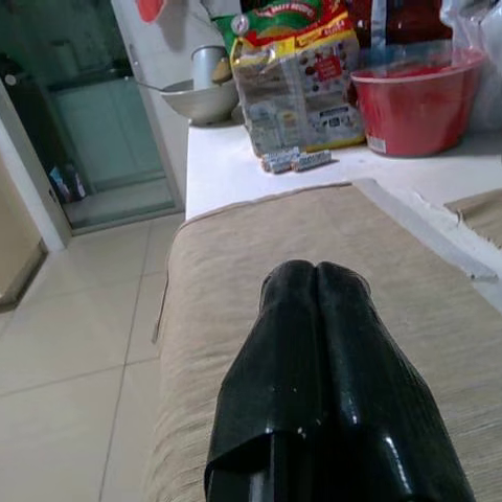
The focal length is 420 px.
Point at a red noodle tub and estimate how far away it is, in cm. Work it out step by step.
Position in the image: (415, 105)
Endpoints: (364, 119), (474, 95)
Size in the image = √((474 − 364)² + (119 − 95)²) = 113 px
Real size ≈ 11.4 cm
Depth = focal length × real size / size in the image = 420 × 11.4 / 113 = 42.4 cm
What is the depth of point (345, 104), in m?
0.49
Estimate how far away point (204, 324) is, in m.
0.26
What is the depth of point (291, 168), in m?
0.48
